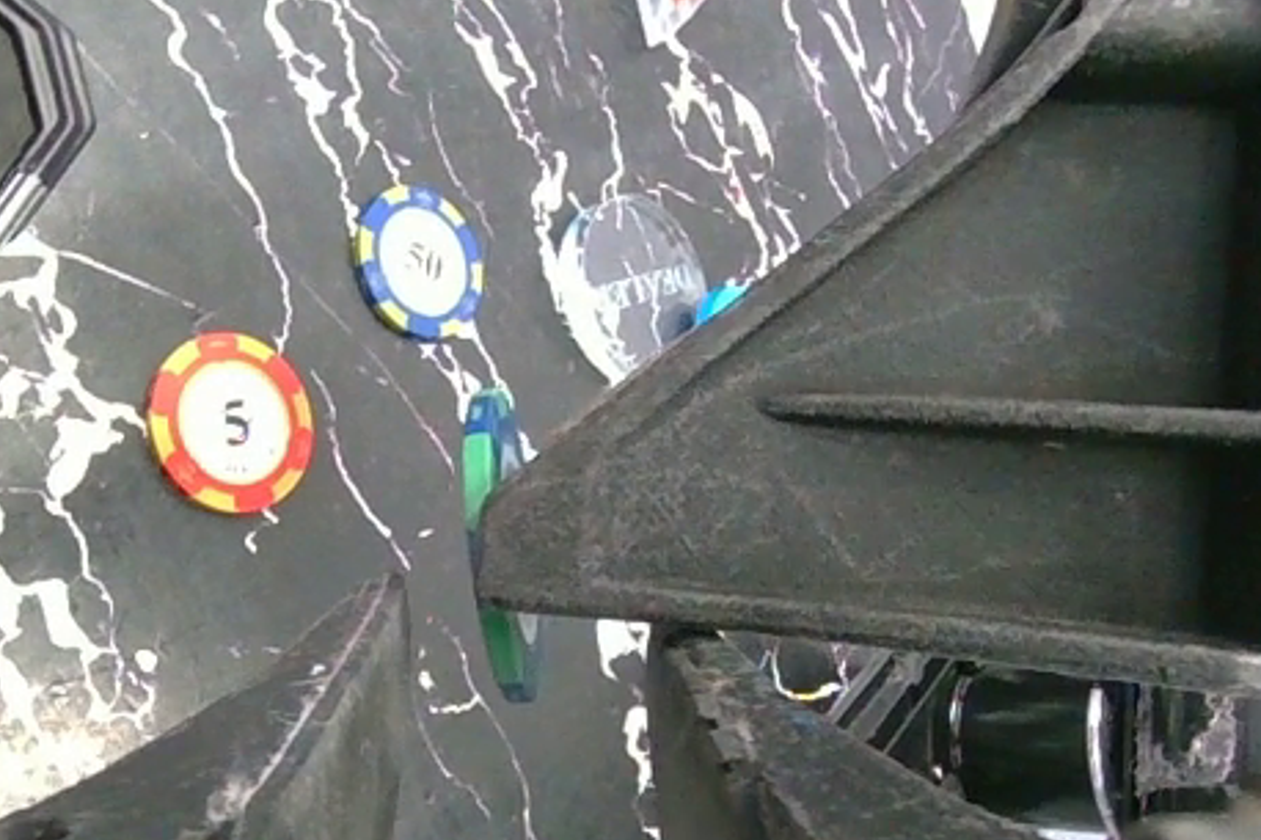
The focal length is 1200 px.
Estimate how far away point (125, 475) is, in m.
0.246
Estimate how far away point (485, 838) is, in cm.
30.1
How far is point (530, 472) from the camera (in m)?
0.129
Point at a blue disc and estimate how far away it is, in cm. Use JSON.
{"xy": [417, 240], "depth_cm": 30.6}
